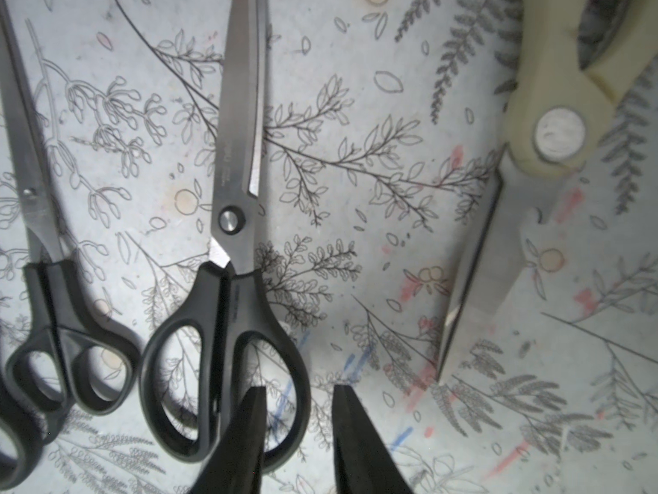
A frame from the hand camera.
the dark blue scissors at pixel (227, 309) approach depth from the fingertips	1.9 cm
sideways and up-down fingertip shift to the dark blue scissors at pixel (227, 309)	left by 2.6 cm, up by 2.0 cm
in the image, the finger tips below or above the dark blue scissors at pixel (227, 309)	below
